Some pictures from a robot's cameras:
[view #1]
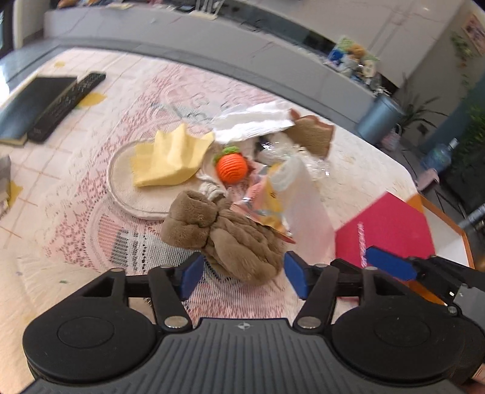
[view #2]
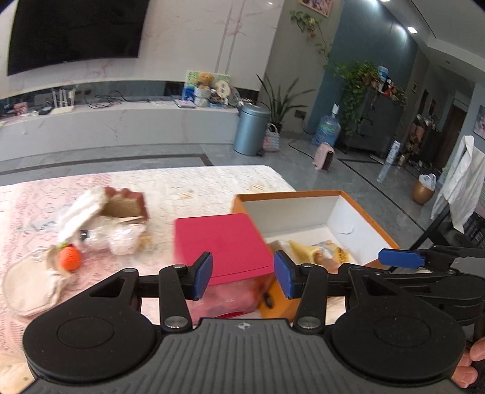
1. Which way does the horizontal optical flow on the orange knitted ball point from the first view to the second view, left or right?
left
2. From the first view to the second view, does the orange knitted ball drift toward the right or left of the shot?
left
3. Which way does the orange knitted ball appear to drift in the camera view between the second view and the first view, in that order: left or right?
right
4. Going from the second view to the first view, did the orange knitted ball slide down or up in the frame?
up
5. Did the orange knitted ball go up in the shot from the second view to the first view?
yes
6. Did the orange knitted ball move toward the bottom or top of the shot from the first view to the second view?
bottom
